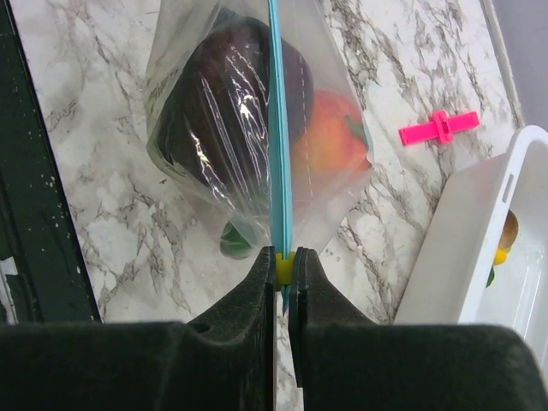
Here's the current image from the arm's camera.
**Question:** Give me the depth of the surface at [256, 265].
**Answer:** 12.0 cm

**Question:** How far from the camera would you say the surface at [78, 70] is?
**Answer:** 39.8 cm

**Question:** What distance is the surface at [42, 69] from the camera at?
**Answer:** 38.7 cm

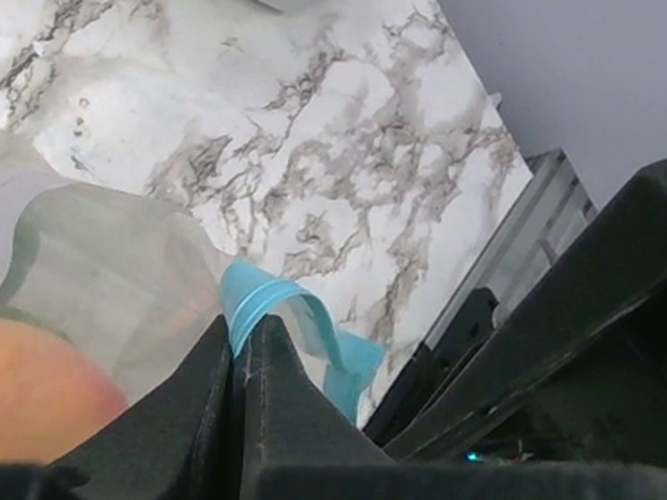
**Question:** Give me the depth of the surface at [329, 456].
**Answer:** 8.0 cm

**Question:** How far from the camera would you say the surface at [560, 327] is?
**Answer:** 18.5 cm

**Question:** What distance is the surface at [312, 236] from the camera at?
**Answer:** 52.2 cm

